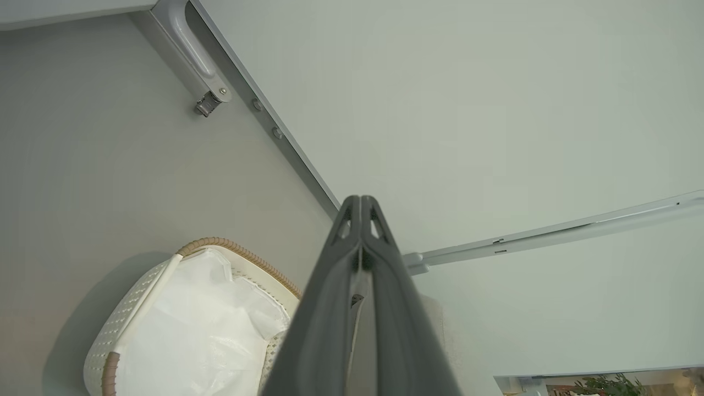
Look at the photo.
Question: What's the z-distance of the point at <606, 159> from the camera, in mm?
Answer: Close to 607 millimeters.

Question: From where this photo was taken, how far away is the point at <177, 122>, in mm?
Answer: Roughly 539 millimeters.

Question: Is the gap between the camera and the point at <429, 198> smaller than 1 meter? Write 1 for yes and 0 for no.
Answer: 1

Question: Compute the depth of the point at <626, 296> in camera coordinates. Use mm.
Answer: Close to 858 millimeters.

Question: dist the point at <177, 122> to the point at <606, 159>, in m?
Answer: Roughly 0.955 meters in a straight line.

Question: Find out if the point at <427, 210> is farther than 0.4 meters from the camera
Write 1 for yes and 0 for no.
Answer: 1

